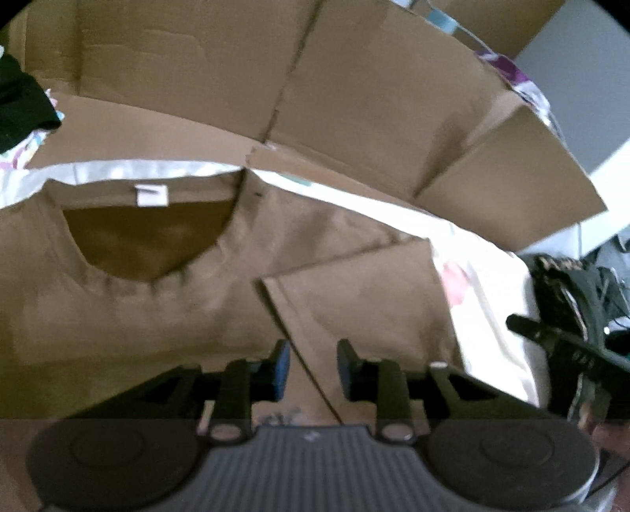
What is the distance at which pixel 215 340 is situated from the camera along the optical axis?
187 millimetres

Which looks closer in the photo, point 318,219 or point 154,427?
point 154,427

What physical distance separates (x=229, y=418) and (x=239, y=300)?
0.15 meters

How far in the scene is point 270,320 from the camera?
0.686 feet

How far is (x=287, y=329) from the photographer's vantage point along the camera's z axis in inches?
8.26

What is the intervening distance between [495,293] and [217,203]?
347mm

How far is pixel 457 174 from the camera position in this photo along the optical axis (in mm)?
305

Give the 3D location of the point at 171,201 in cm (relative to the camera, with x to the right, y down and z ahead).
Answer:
(-11.7, -6.0, 21.1)

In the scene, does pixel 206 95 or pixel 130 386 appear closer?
pixel 130 386

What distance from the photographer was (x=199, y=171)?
0.793ft

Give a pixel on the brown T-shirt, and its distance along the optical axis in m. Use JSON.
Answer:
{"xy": [165, 315], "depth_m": 0.179}

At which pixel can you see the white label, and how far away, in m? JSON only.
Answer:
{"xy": [152, 195], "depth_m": 0.203}

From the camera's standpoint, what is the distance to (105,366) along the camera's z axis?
0.475 ft

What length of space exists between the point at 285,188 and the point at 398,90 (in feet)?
0.53

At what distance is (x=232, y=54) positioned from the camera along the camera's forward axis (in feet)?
0.75

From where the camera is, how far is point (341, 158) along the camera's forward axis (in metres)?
0.33

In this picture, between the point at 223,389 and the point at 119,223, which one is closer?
the point at 223,389

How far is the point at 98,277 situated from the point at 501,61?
0.47 m

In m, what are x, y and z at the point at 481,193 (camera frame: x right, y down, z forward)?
(0.218, -0.106, 0.319)
